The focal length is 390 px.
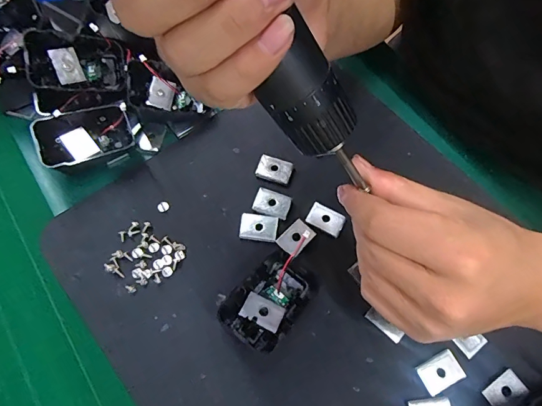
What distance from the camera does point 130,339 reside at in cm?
27.1

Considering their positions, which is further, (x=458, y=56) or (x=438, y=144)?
(x=438, y=144)

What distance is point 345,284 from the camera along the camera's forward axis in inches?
11.19

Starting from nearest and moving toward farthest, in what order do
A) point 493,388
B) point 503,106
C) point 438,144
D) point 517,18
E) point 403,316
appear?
point 403,316
point 517,18
point 493,388
point 503,106
point 438,144

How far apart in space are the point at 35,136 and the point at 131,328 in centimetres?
16.4

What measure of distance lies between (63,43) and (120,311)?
0.211m

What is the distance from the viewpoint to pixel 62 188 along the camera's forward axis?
12.81 inches

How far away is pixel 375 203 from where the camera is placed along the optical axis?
0.201 metres

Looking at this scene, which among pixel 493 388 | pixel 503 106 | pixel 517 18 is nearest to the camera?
pixel 517 18

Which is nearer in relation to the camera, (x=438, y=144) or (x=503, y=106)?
(x=503, y=106)

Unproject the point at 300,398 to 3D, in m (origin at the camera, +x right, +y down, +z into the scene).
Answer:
(0.020, 0.130, 0.258)

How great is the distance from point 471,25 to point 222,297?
0.833 feet

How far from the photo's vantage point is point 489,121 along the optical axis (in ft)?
1.016

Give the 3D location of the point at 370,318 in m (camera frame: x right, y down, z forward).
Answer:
(0.071, 0.082, 0.276)

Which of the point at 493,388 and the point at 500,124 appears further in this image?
the point at 500,124

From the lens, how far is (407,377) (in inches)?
10.40

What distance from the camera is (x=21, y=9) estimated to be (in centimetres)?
31.8

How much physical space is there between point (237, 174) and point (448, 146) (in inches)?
7.44

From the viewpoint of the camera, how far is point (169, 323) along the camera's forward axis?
27.6 cm

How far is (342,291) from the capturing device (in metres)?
0.283

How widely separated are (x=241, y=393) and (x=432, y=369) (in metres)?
0.130

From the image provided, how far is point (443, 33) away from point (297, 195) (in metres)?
0.162

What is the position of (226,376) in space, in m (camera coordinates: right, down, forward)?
(-0.030, 0.117, 0.263)
